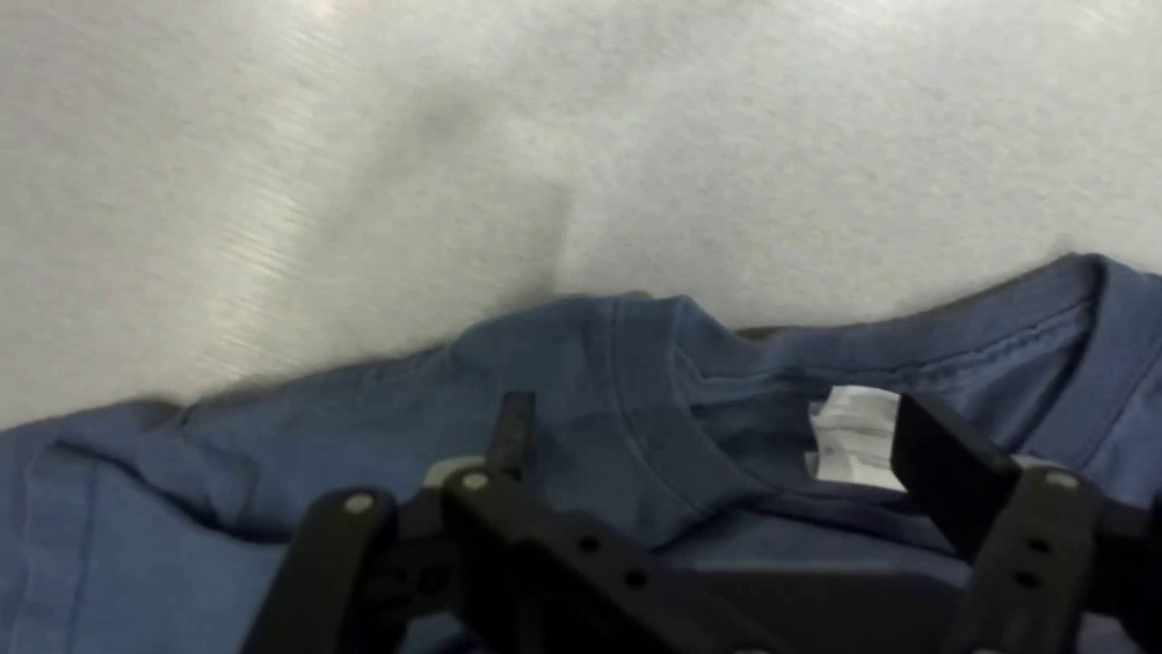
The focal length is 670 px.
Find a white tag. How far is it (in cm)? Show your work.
Location: (853, 419)
Opposite edges: (852, 386), (858, 483)
Size in pixels = sqrt((858 - 852)**2 + (483 - 386)**2) = 97 px
True size ~ 2.8 cm
Distance = focal length * true size / size in pixels = 670 * 2.8 / 97 = 19.3 cm
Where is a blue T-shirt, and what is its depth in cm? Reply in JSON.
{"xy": [159, 496], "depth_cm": 20.3}
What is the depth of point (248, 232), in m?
0.18
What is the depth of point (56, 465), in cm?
20.1
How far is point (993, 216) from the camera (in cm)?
18.3
